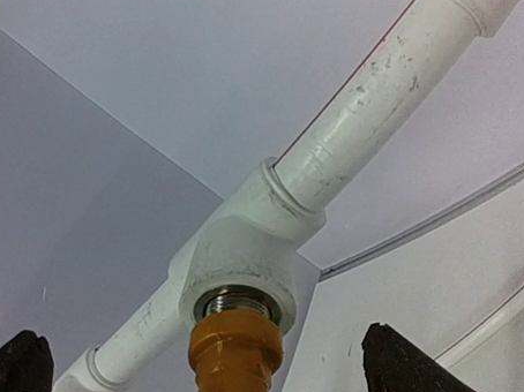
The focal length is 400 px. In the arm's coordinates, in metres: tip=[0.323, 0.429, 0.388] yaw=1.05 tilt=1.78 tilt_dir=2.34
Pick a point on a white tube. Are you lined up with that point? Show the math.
White tube: pixel (428, 37)
Spot straight below the gripper: (228, 365)
Gap right in the picture ~ 0.109 m
Gap up in the picture ~ 0.020 m
Picture right, in the arm's axes = (cos(yaw), sin(yaw)) = (cos(1.05), sin(1.05)) = (0.498, 0.867)
Picture up, in the arm's axes = (-sin(yaw), cos(yaw)) = (-0.867, 0.498)
Move = gap right * picture right + gap up * picture up = 0.109 * (0.498, 0.867) + 0.020 * (-0.867, 0.498) = (0.037, 0.104) m
Target = tip + move = (0.323, 0.429) + (0.037, 0.104) = (0.360, 0.533) m
Distance to move = sqrt(0.037**2 + 0.104**2) = 0.110 m
Lined up (within 0.02 m)? 0.110 >= 0.02, so no
